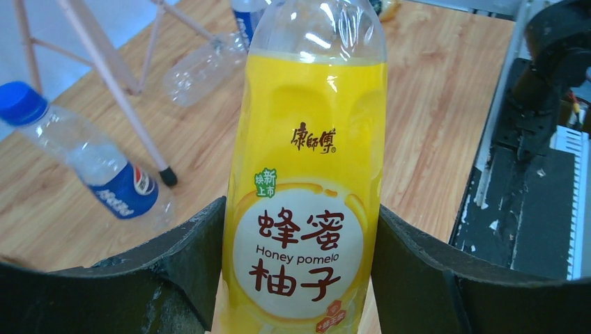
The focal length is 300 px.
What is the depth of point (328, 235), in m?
0.097
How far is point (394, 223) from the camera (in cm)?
11.0
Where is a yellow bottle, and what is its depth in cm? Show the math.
Pixel: (302, 209)
Edge pixels: (232, 161), (381, 174)
Apparent size = √((381 − 232)² + (174 − 161)²) = 150 px
Physical size ≈ 5.0 cm
Distance from the camera = focal length × physical size ÷ apparent size = 300 × 5.0 ÷ 150 = 10.0 cm
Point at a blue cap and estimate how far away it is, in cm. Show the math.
Pixel: (23, 104)
Edge pixels: (24, 82), (24, 124)
Apparent size = 124 − 82 = 42 px
Physical size ≈ 3.1 cm
Distance from the camera = focal length × physical size ÷ apparent size = 300 × 3.1 ÷ 42 = 22.1 cm
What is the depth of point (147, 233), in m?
0.396
